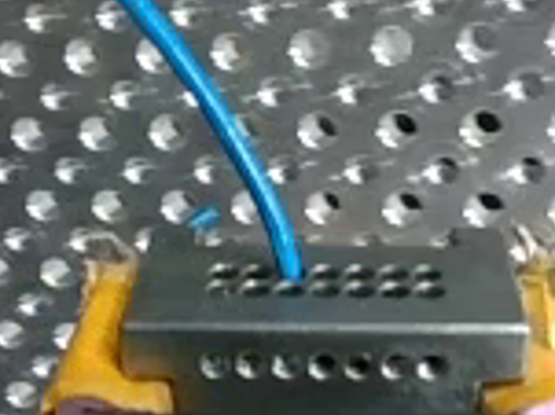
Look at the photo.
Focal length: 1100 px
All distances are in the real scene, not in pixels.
Question: What is the Euclidean distance between the point at <115, 225> and the point at <409, 196>?
Answer: Approx. 8.2 centimeters

Question: How far is it from the point at <483, 31> over to the point at <310, 332>?
Answer: Approx. 14.9 centimeters

Question: Find the depth of the point at <325, 56>.
Answer: Approx. 26.4 centimeters

Question: Find the distance between the point at <351, 376> and the camera.
Answer: Approx. 11.7 centimeters

Question: From where this photo was taken, how far away is the point at <501, 358>?
Answer: Approx. 11.4 centimeters

